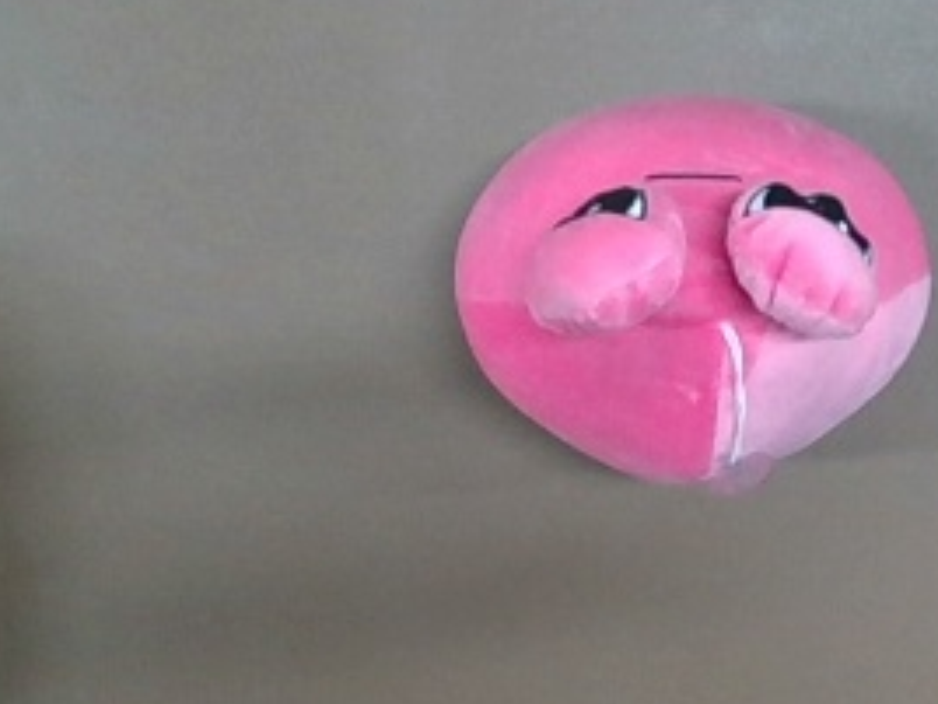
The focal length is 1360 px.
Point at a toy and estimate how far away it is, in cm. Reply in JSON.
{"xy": [691, 278], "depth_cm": 46.2}
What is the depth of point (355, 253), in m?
0.618
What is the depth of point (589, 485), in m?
0.638
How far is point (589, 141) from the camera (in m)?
0.507
